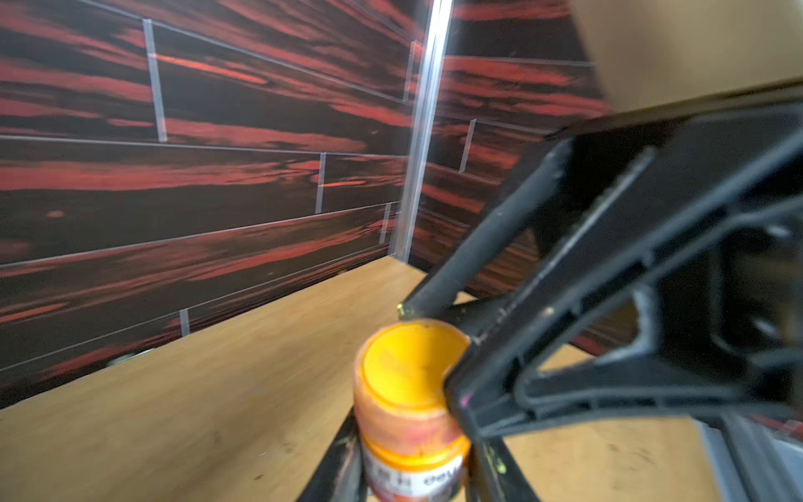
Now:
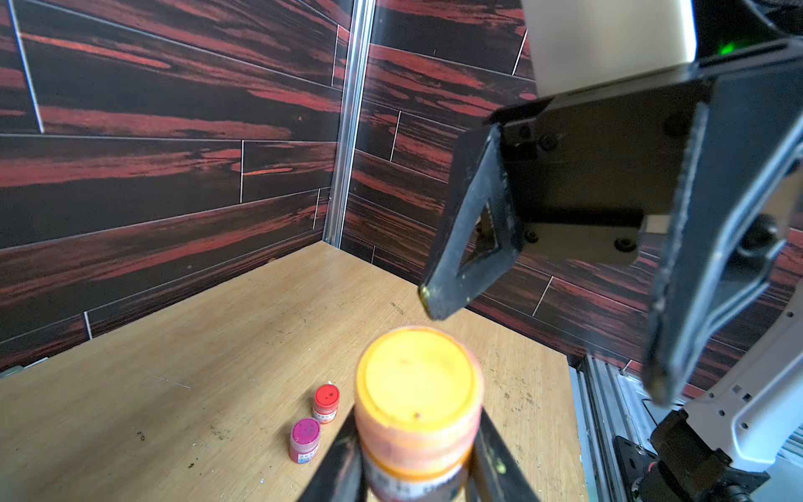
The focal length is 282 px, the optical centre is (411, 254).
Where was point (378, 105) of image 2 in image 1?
[449, 116]
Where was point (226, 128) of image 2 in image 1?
[309, 140]
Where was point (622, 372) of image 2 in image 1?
[779, 435]
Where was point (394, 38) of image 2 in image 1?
[468, 47]
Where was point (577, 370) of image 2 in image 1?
[711, 426]
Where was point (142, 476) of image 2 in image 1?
[214, 481]
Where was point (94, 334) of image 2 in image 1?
[189, 331]
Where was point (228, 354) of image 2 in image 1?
[299, 362]
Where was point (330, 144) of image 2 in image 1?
[400, 158]
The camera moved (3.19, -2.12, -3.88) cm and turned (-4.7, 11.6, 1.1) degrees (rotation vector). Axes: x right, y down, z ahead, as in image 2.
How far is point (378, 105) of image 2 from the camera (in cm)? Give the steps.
Same point in image 1: (449, 116)
Lens distortion: small, but non-square pixels can throw off triangulation
Estimated depth ≈ 67.5 cm
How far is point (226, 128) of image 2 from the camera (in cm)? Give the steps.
Same point in image 1: (309, 140)
Lens distortion: small
With the camera's turn undone = (309, 140) rotated by (4.7, -11.6, -1.1) degrees = (229, 101)
Parallax in y = 101 - 128 = -27 px
Pixels from centre = 101 - 254 = -153 px
Depth = (focal length * move down - pixels from centre * move ahead) / parallax = (282 * (-2.12) - (-153) * (-3.88)) / (-27) = (-597.84 - 593.64) / (-27) = -1191.48 / (-27) = 44.1 cm
